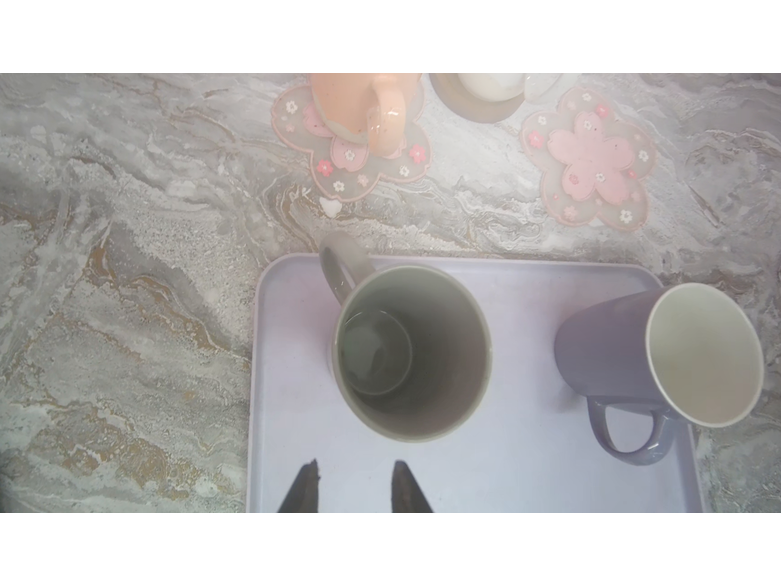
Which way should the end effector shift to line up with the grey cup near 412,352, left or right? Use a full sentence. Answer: Relative to my fingers, the grey cup near 412,352 is on my right.
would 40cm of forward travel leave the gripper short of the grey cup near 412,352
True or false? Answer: False
